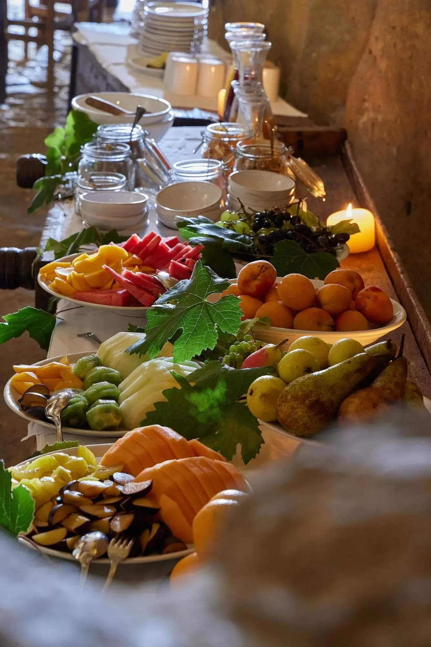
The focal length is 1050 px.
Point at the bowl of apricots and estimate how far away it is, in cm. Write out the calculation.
Pixel: (314, 305)
Edges: (221, 292), (405, 318)
Size in the image = sqrt((405 - 221)^2 + (318 - 292)^2) = 186 px
True size: about 29.3 cm
Distance from the camera = focal length * true size / size in the image = 1050 * 29.3 / 186 = 165.4 cm
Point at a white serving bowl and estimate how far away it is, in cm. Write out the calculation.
Pixel: (322, 334)
Edges: (208, 299), (398, 327)
Size in the image = sqrt((398 - 208)^2 + (327 - 299)^2) = 192 px
True size: about 29.9 cm
Distance from the camera = focal length * true size / size in the image = 1050 * 29.9 / 192 = 163.5 cm
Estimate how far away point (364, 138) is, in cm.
298.3
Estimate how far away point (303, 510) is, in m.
0.904
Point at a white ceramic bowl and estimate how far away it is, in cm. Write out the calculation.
Pixel: (126, 103)
Edges: (71, 105), (170, 110)
Size in the image = sqrt((170 - 71)^2 + (110 - 105)^2) = 99 px
True size: about 25.2 cm
Distance from the camera = focal length * true size / size in the image = 1050 * 25.2 / 99 = 267.3 cm
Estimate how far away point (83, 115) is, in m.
2.562
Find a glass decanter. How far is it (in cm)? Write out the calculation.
Pixel: (234, 75)
Edges: (226, 121), (246, 22)
Size in the image = sqrt((246 - 226)^2 + (121 - 22)^2) = 101 px
True size: about 25.6 cm
Distance from the camera = focal length * true size / size in the image = 1050 * 25.6 / 101 = 266.1 cm
